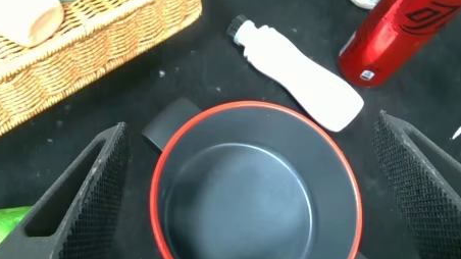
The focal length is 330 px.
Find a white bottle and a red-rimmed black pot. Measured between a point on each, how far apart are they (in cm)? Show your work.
White bottle: at (327, 97), depth: about 30.5 cm
Red-rimmed black pot: at (257, 218), depth: about 28.3 cm
Difference in the image plane: about 12.7 cm
Depth difference = 30.5 - 28.3 = 2.2 cm
Straight-line distance = sqrt(difference in the image plane^2 + depth difference^2) = sqrt(12.7^2 + 2.2^2) = 12.9 cm
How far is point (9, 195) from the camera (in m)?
0.256
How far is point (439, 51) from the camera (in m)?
0.398
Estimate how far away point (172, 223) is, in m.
0.270
